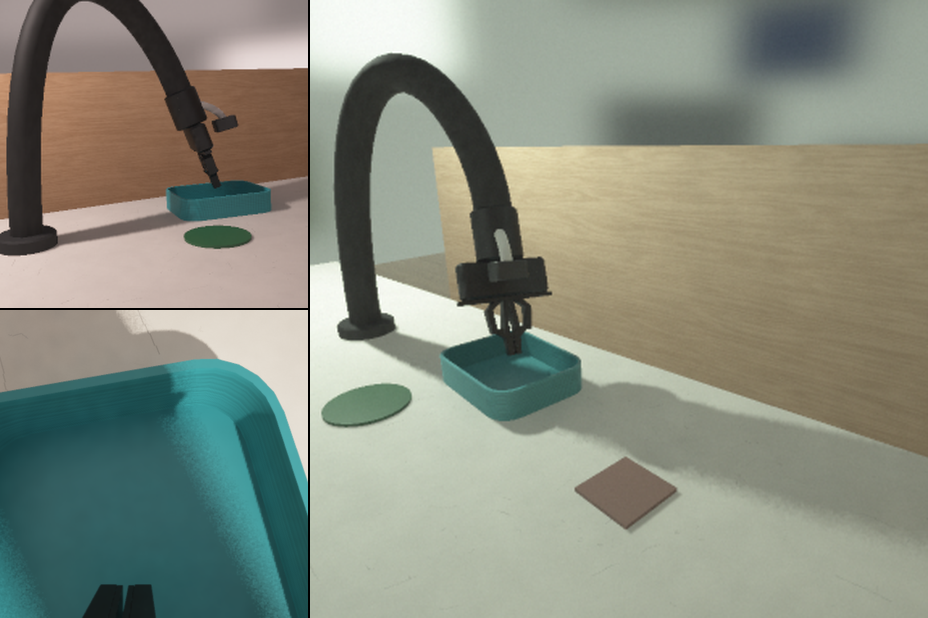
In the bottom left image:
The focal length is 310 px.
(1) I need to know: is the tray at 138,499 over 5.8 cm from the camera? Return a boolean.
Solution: True
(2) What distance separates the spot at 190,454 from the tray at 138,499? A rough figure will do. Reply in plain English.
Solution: The straight-line distance between the spot at 190,454 and the tray at 138,499 is 3 cm.
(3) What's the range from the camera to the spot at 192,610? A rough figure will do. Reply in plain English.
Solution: From the viewpoint of this photo, the spot at 192,610 is 13 cm away.
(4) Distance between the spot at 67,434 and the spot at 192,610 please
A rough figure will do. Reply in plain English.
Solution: As the crow flies, the spot at 67,434 to the spot at 192,610 is 10 cm.
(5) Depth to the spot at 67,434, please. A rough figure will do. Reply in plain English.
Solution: From where the picture was taken, the spot at 67,434 is about 15 cm away.
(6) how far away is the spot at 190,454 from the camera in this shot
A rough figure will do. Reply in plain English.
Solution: From the lens, the spot at 190,454 is about 15 cm away.
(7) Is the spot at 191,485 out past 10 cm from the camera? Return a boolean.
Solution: True
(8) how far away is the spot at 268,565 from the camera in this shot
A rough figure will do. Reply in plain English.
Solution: From the viewpoint of this photo, the spot at 268,565 is 14 cm away.
